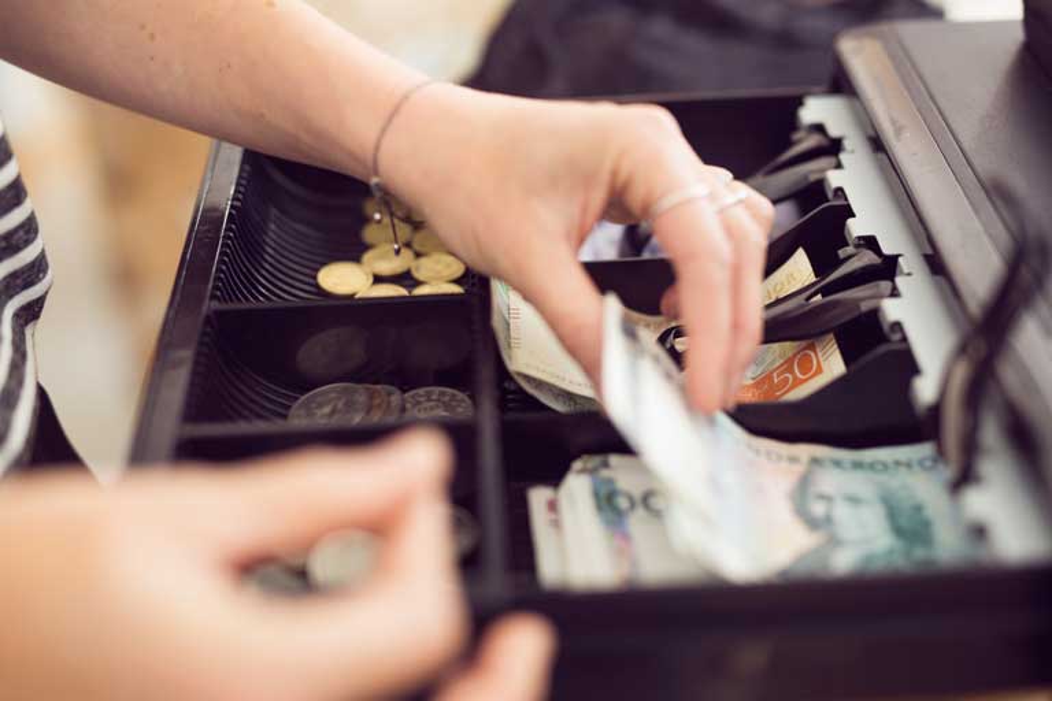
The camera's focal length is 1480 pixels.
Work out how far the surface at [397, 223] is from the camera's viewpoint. It's about 0.56 m away.
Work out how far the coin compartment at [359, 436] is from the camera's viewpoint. It's about 0.43 m away.
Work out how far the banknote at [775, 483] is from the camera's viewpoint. It's about 0.44 m away.
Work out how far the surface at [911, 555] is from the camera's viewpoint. It's about 0.41 m away.
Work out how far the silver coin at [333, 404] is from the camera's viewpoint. It's about 0.48 m away.
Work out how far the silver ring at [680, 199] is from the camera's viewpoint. It's about 0.43 m away.
